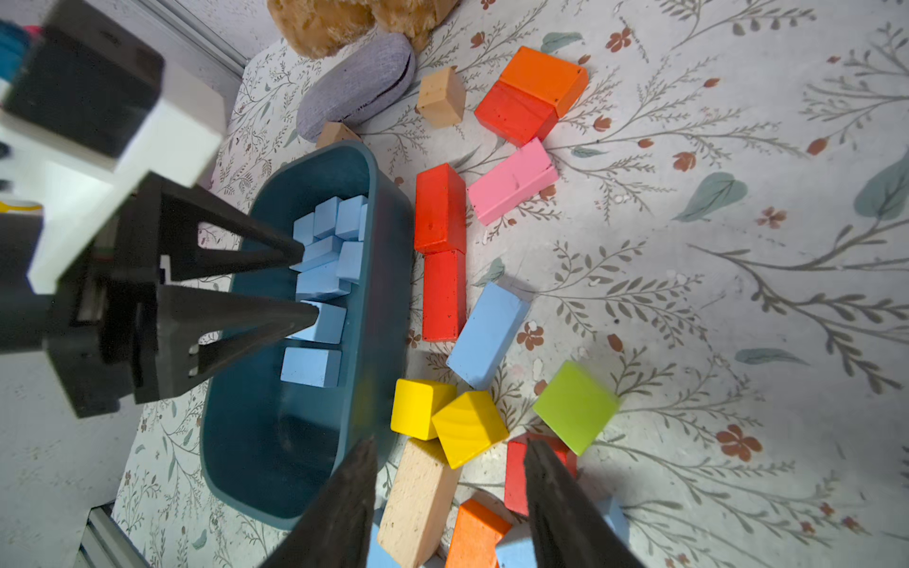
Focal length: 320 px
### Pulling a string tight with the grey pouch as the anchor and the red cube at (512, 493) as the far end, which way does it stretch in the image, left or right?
Right

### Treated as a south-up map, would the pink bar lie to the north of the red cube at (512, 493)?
No

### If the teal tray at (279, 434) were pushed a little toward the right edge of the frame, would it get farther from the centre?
No

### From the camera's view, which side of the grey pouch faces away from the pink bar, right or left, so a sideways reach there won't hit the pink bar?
Left

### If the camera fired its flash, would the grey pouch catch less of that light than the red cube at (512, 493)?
Yes

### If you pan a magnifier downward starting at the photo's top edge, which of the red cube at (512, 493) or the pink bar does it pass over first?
The pink bar

